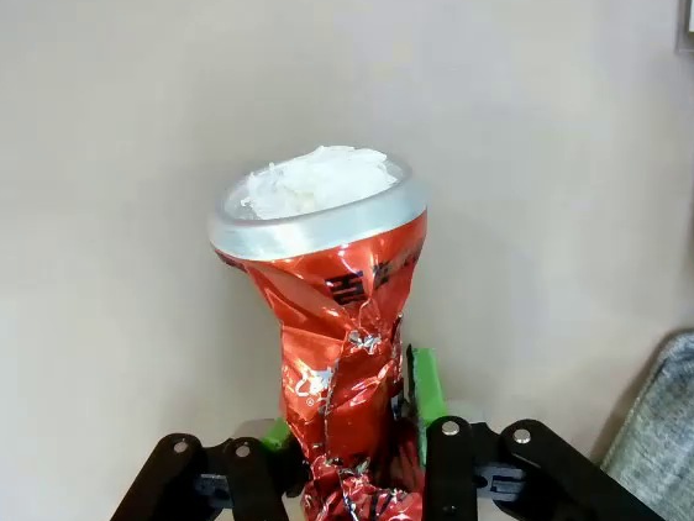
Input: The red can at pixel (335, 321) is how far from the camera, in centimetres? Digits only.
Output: 10.5
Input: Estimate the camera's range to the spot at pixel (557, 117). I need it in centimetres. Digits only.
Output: 14.4
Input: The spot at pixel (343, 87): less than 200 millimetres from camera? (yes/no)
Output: Yes.
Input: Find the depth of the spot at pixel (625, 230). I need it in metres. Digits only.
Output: 0.154
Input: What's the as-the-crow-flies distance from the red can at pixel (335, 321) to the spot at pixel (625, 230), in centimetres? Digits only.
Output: 12.7
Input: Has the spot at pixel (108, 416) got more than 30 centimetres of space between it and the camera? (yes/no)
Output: No.
